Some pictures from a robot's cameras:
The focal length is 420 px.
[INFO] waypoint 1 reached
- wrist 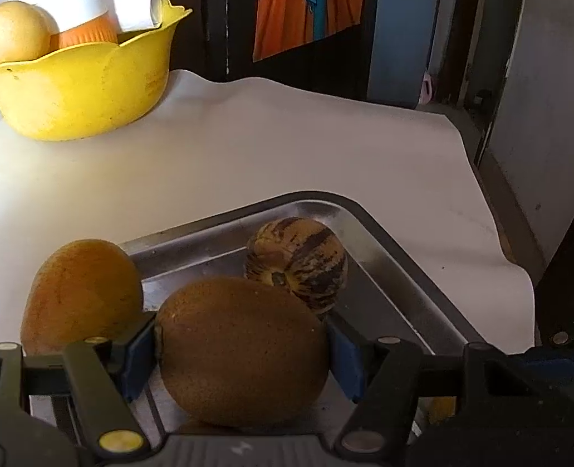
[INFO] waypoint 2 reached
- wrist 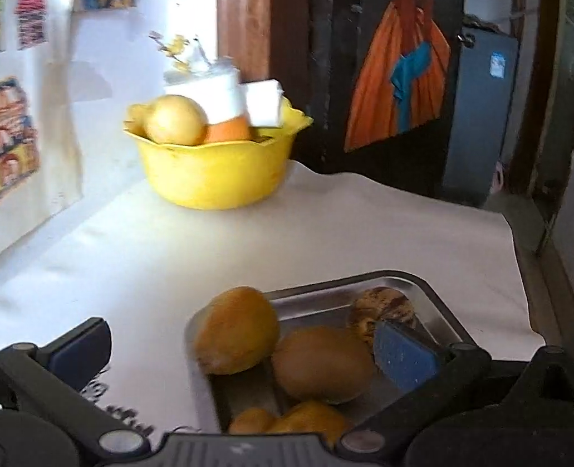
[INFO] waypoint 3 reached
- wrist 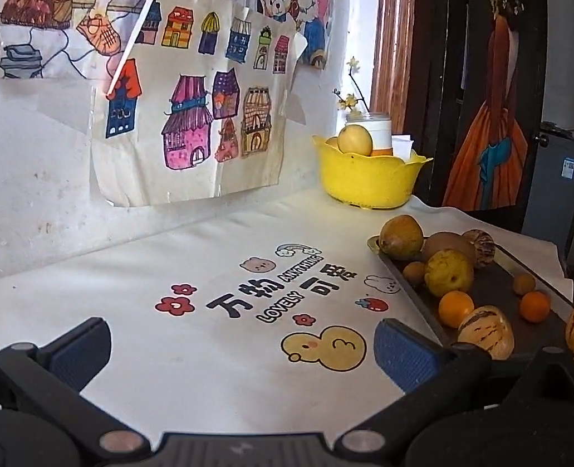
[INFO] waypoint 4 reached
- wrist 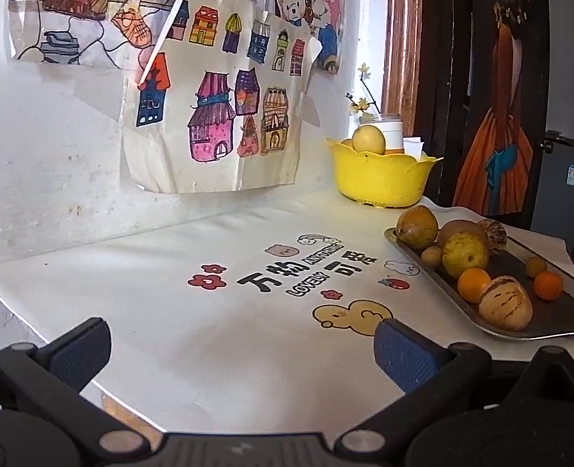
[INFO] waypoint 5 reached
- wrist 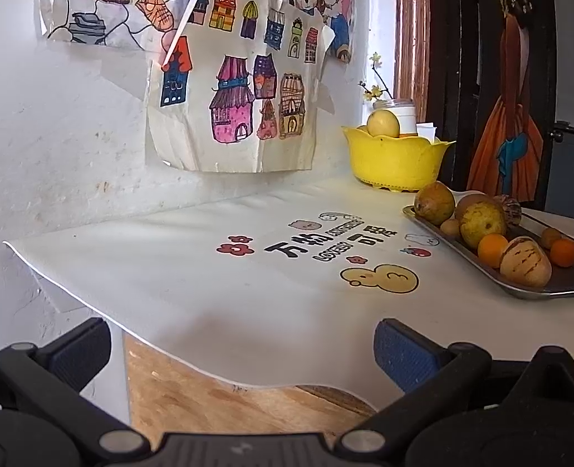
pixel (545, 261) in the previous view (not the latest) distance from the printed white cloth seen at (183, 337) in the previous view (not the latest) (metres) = 0.414
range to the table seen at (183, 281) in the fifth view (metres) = 0.275
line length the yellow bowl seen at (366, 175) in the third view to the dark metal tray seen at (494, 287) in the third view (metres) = 0.289
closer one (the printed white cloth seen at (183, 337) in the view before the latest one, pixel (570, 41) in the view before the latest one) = printed white cloth seen at (183, 337) in the view before the latest one
